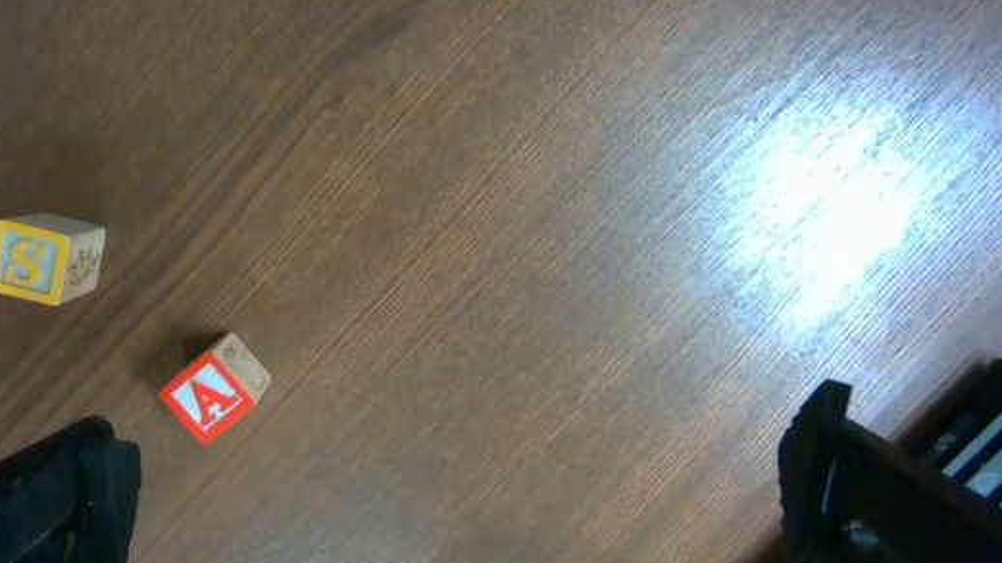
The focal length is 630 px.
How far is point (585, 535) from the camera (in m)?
0.31
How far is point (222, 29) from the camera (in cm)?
27.4
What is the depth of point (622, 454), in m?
0.30
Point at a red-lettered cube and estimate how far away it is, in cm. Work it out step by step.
Pixel: (212, 394)
Opposite edges: (181, 421), (253, 358)
Span in pixels = sqrt((253 - 181)^2 + (421 - 358)^2) = 96 px
True span ≈ 3.9 cm
Distance = focal length * true span / span in pixels = 630 * 3.9 / 96 = 25.6 cm
